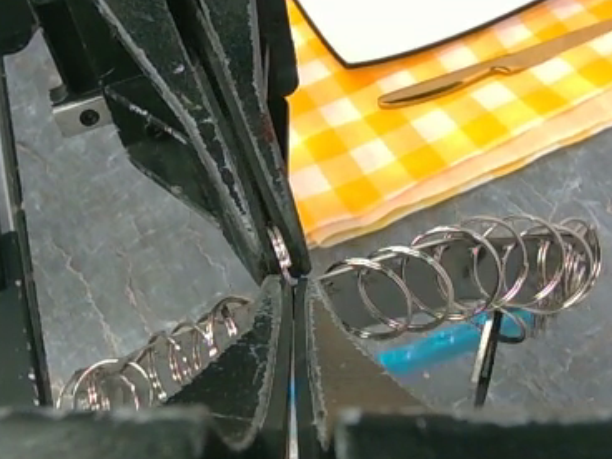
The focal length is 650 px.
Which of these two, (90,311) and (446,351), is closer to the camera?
(446,351)

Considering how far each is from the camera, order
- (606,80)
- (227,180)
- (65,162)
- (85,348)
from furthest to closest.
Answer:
(65,162) → (606,80) → (85,348) → (227,180)

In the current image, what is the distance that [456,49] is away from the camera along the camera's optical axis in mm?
513

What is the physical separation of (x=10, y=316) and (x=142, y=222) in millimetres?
110

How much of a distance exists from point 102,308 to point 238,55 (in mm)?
328

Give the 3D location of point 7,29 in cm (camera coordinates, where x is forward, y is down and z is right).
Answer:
(27.6, -8.6, -12.9)

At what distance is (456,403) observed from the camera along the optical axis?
0.372 m

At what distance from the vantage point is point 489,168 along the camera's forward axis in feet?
1.471

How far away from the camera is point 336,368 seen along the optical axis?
95 mm

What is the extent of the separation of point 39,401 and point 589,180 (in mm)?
388

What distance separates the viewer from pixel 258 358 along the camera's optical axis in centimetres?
9.9

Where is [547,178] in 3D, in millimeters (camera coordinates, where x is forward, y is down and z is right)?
(444, -35, 166)

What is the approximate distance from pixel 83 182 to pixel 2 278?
0.312ft

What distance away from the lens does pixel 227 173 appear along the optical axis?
149 mm

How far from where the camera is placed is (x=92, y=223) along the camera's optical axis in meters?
0.482

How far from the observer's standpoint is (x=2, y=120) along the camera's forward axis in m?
0.564

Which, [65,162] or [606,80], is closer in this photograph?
[606,80]

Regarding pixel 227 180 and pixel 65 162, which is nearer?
pixel 227 180

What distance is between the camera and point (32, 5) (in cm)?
17.4

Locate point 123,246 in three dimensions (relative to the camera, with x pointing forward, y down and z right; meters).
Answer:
(0.466, 0.012, -0.130)

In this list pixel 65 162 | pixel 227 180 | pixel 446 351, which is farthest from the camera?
pixel 65 162

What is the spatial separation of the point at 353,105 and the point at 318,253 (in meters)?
0.131

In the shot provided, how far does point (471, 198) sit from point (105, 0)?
340mm
